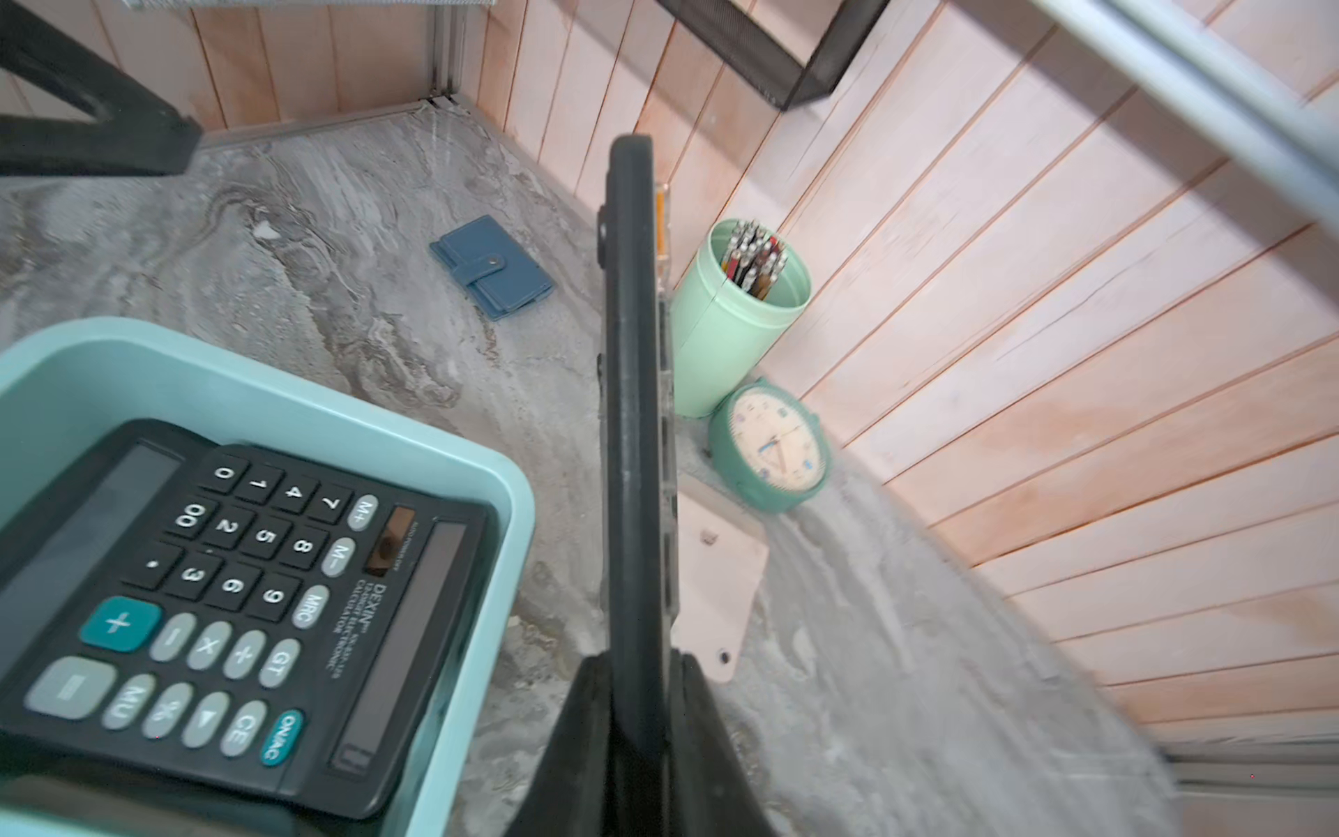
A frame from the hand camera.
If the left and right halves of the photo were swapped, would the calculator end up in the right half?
Yes.
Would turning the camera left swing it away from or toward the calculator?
Toward.
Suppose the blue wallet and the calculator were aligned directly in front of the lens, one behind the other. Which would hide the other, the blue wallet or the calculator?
The calculator.
